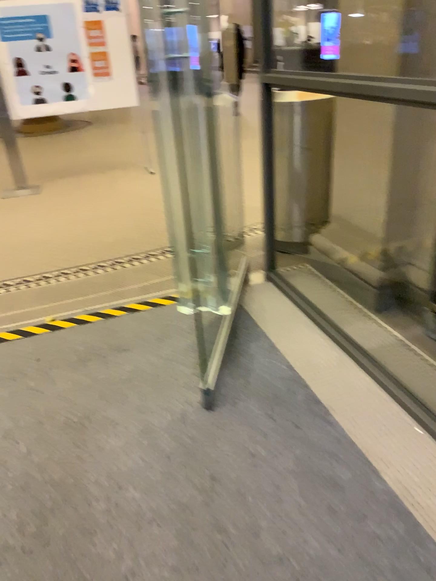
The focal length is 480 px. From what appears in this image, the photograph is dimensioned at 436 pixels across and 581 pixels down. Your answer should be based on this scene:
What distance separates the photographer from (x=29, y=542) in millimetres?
1474

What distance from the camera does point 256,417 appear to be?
1880 mm

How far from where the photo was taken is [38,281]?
3.18 m

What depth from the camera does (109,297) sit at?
115 inches

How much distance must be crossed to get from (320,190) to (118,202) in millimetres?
2400

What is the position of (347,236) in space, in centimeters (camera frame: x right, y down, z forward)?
(75, -28, 276)

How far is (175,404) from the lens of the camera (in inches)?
78.4

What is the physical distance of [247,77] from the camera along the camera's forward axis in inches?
104

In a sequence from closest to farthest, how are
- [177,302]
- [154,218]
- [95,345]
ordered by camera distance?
1. [95,345]
2. [177,302]
3. [154,218]

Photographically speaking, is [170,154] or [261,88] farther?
[261,88]

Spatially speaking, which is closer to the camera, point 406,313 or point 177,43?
point 177,43

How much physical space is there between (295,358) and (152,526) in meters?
1.00

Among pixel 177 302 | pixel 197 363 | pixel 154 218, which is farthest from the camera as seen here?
pixel 154 218

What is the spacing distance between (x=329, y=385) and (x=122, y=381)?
35.6 inches

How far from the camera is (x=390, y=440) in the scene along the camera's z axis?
1.73 m

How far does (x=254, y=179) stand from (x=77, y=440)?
1.89 metres

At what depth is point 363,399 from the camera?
6.31ft

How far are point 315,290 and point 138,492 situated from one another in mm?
1592

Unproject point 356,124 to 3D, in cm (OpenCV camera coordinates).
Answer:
(72, -82, 248)

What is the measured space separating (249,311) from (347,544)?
4.64ft

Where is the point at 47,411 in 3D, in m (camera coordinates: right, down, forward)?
(-0.71, 0.53, 2.02)

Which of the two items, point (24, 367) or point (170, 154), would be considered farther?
point (24, 367)

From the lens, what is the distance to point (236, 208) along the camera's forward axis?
3.13 m
